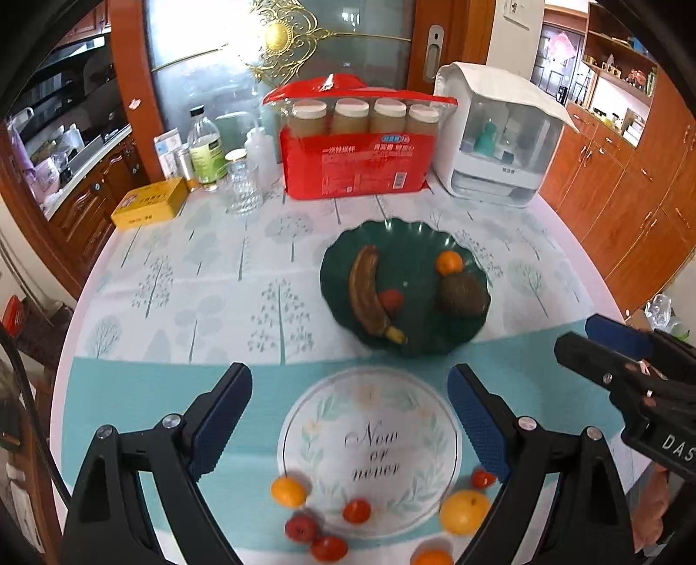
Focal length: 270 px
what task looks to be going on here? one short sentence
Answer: Looks like fruit is being picked up from the table and put on the plate.
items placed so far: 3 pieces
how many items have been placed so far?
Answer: 3 pieces
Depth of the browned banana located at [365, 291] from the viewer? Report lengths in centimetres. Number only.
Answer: 32.4
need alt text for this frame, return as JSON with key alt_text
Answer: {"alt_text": "Black grippers over a dining table with fruit scattered near the front edge and more fruit on a scalloped dish"}
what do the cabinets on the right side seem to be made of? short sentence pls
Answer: They seem to be made of reddish-brown wood.
